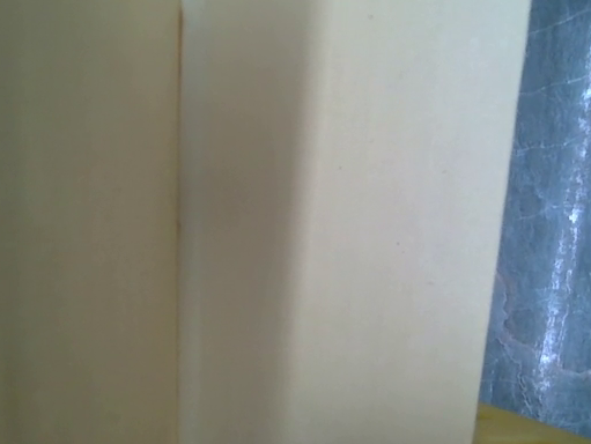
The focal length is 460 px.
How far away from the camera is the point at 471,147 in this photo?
4.9 centimetres

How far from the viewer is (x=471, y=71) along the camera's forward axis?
4.7cm

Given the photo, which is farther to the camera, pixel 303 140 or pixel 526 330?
pixel 526 330

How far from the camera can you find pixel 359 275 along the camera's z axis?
47 mm

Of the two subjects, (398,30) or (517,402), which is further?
(517,402)

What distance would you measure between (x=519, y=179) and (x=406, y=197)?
120 mm

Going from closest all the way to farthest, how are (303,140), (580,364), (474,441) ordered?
(303,140) < (474,441) < (580,364)

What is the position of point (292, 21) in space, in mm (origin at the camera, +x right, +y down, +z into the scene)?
(0, -18, 43)

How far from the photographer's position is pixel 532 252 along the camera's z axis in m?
0.152

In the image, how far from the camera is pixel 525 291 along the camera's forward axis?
0.503 ft

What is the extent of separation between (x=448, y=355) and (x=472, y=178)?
0.067 ft

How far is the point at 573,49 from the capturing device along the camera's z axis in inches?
5.64

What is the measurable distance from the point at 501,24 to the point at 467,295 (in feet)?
0.095

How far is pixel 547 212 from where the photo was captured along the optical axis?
15.0 cm

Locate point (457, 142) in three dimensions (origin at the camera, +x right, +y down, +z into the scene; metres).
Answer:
(0.017, -0.008, 0.048)

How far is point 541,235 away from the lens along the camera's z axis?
15.1 centimetres

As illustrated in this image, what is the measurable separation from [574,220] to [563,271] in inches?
0.69

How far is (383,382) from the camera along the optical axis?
50 mm

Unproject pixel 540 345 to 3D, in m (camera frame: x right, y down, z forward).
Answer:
(0.086, 0.043, 0.155)

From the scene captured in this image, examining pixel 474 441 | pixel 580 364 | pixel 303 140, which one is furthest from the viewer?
pixel 580 364

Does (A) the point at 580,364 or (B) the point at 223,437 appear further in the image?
(A) the point at 580,364

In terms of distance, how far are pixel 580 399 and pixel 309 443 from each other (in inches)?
5.96
